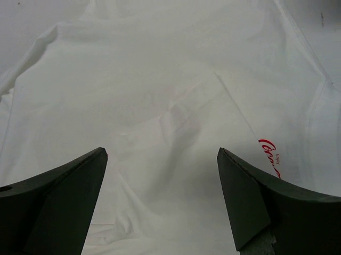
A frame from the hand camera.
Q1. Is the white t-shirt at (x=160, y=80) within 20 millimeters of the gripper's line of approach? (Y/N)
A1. N.

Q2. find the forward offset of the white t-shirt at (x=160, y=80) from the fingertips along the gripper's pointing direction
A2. Roughly 14.6 centimeters.

